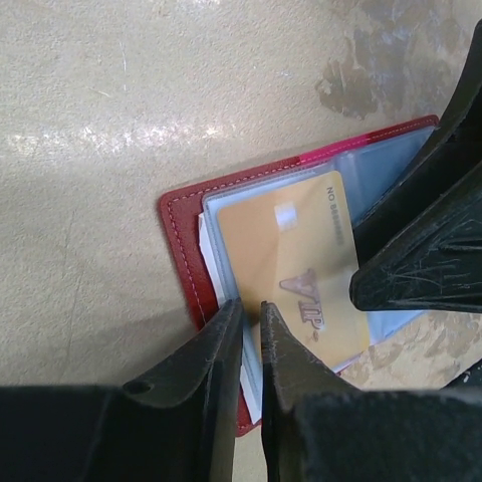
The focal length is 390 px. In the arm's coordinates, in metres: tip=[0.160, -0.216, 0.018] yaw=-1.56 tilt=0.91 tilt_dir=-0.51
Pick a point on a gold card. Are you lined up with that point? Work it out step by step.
Gold card: at (288, 240)
Where the gripper would land, going straight down: (249, 308)
Offset right in the picture ≈ 0.016 m
Offset up in the picture ≈ 0.025 m
Picture right, in the arm's axes = (cos(yaw), sin(yaw)) = (cos(-1.56), sin(-1.56)) = (0.011, -1.000)
Picture up, in the arm's axes = (-sin(yaw), cos(yaw)) = (1.000, 0.011)
Move = offset right * picture right + offset up * picture up = 0.016 * (0.011, -1.000) + 0.025 * (1.000, 0.011) = (0.025, -0.016) m
Target = tip + move = (0.160, -0.216) + (0.025, -0.016) = (0.185, -0.232) m
Length of the move = sqrt(0.025^2 + (-0.016)^2) = 0.030 m
Lined up (within 0.02 m)? 0.030 >= 0.02, so no
